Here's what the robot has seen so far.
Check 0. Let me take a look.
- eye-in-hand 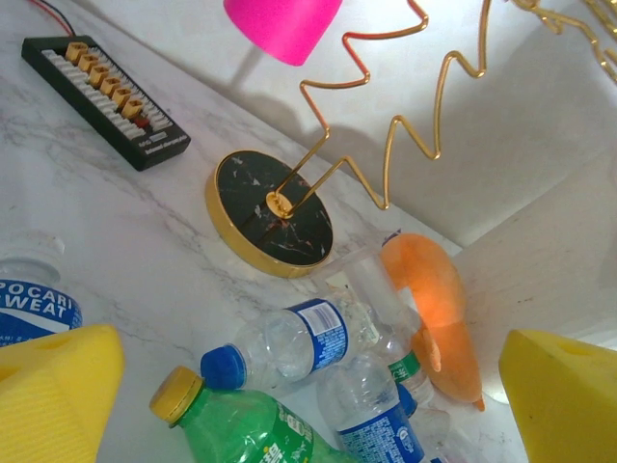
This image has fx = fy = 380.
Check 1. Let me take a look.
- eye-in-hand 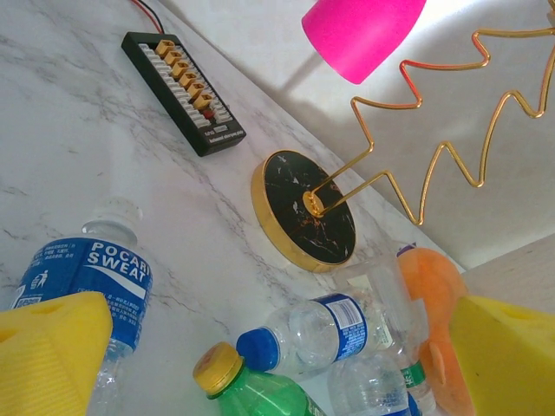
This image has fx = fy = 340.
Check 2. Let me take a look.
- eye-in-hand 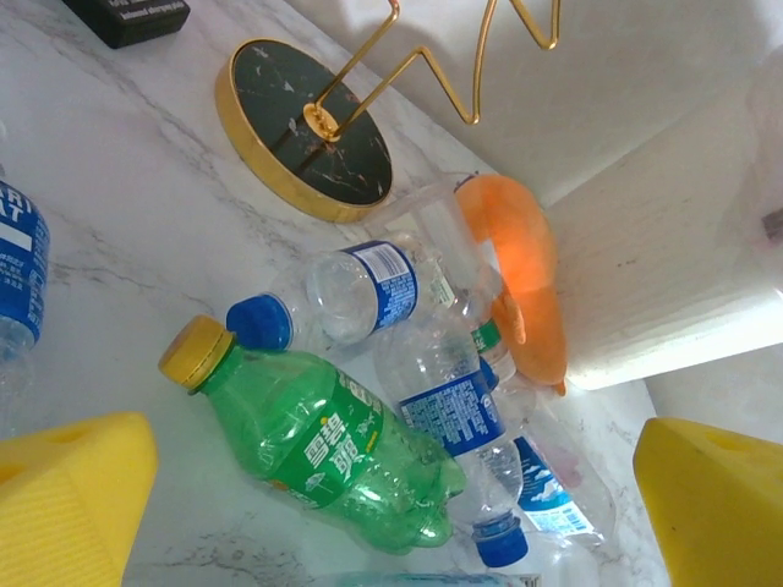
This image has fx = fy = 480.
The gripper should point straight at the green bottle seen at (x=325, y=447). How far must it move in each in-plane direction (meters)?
0.030 to the left / 0.085 down

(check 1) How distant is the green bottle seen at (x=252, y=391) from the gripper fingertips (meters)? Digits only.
0.145

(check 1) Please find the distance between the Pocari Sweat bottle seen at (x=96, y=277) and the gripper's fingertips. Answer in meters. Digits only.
0.112

